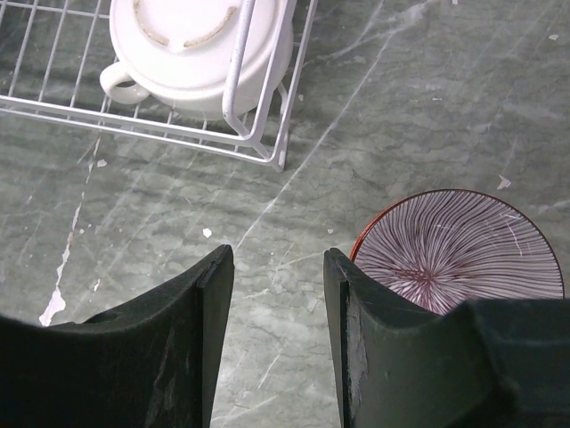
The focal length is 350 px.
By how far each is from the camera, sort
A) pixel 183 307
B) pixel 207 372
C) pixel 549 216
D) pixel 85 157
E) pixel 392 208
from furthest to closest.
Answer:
1. pixel 85 157
2. pixel 549 216
3. pixel 392 208
4. pixel 207 372
5. pixel 183 307

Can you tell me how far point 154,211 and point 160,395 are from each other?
9.33 inches

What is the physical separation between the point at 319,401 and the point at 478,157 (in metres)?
0.22

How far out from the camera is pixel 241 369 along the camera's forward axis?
0.885 feet

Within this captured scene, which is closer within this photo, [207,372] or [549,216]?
[207,372]

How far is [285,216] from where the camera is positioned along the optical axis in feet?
0.90

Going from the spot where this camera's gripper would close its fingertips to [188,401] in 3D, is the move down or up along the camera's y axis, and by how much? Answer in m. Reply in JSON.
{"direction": "down", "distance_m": 0.031}

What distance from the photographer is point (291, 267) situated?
27.0cm

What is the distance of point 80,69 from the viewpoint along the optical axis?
0.30 m

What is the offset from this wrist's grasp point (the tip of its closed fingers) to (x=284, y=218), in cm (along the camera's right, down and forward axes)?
(-0.2, -1.1, 12.4)

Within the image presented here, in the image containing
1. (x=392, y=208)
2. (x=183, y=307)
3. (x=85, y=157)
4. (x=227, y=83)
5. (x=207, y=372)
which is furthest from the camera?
(x=85, y=157)

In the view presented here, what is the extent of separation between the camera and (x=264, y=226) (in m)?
0.28

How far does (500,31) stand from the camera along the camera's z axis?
26.2 centimetres

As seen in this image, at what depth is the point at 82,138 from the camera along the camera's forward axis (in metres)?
0.30

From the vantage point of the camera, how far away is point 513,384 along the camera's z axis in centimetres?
3.1

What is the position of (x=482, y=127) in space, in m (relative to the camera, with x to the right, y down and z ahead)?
(0.142, -0.062, 0.259)

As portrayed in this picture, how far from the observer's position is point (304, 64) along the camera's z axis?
11.03 inches

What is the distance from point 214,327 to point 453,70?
256 millimetres

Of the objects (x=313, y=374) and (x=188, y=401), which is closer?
(x=188, y=401)

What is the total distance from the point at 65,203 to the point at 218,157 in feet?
0.46

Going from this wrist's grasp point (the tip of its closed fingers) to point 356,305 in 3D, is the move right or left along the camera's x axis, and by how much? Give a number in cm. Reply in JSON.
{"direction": "right", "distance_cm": 1.9}

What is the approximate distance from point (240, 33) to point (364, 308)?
11.7 centimetres

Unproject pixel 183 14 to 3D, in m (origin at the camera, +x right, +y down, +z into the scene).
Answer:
(-0.059, -0.107, 0.189)

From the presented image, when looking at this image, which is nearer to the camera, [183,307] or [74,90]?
[183,307]

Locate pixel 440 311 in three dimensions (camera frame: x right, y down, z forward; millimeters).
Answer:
(97, 65, 227)

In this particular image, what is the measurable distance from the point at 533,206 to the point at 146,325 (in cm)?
27.5

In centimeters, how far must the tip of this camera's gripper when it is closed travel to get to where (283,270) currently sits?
12.5
